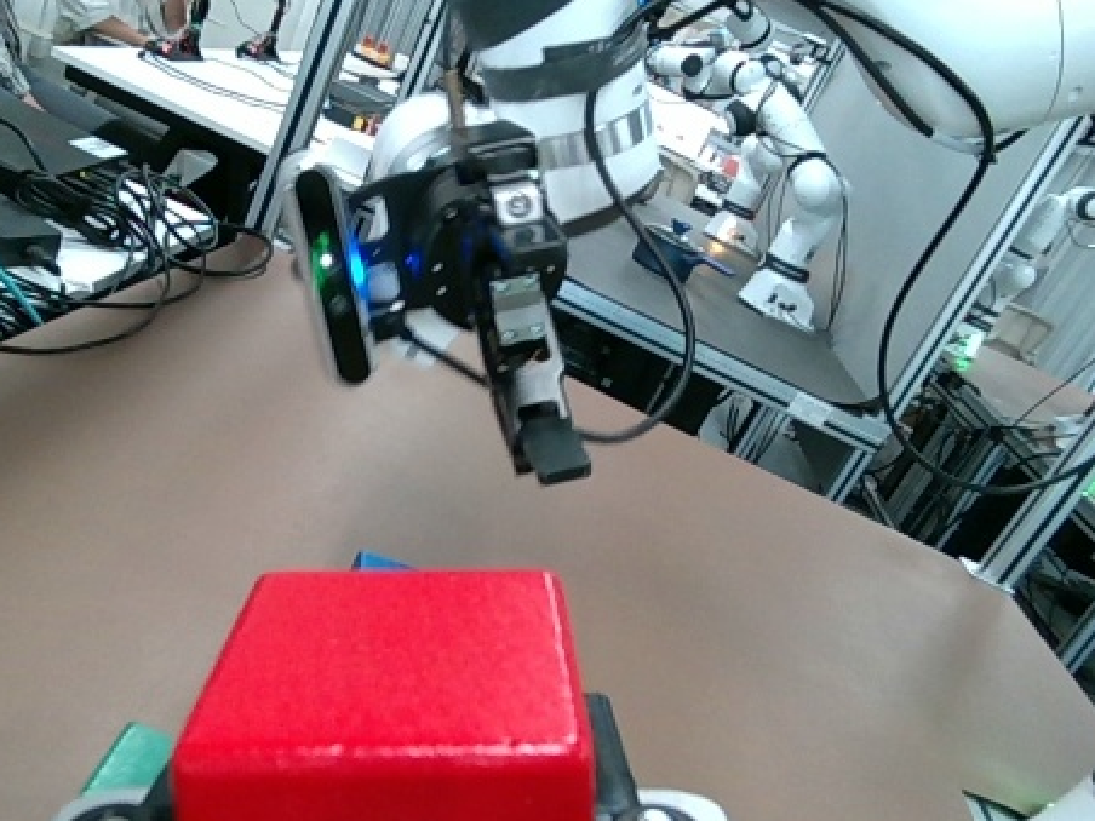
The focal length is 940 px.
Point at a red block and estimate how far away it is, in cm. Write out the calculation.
Location: (386, 754)
Edge pixels: (173, 765), (592, 765)
Span in pixels = 592 - 173 = 419 px
Actual span ≈ 5.0 cm
Distance from the camera = focal length × actual span / span in pixels = 940 × 5.0 / 419 = 11.2 cm
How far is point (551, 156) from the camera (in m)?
0.53
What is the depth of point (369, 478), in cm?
87.3
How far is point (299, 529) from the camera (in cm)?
75.5
